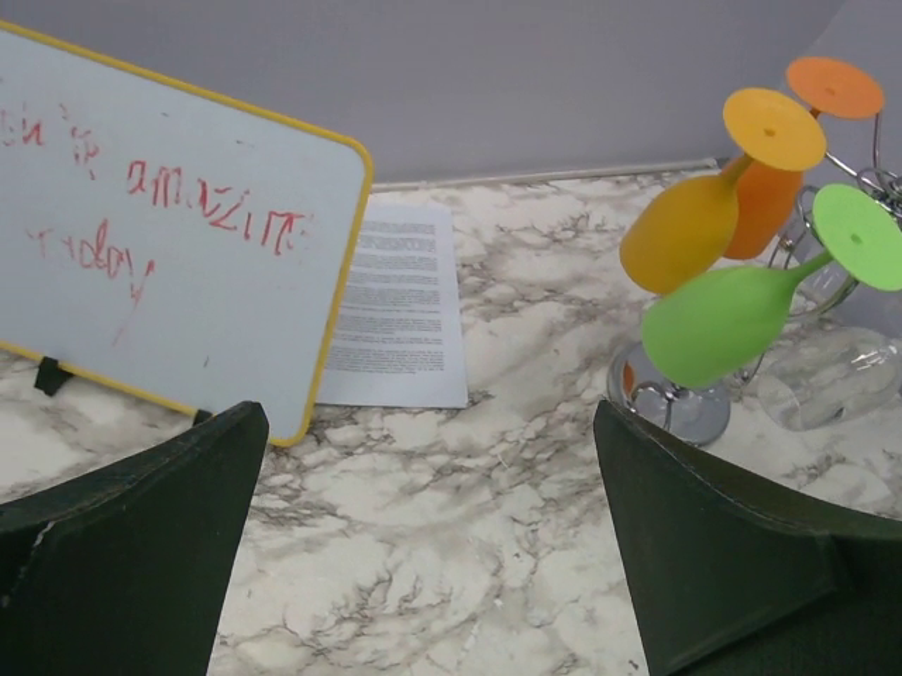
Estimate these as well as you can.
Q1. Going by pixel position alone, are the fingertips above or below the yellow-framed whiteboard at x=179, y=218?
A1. below

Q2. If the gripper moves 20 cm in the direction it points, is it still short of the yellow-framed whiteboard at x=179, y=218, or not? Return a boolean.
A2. true

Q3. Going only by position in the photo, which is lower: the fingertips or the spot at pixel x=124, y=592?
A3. the spot at pixel x=124, y=592

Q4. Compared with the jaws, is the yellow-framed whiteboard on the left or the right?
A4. left

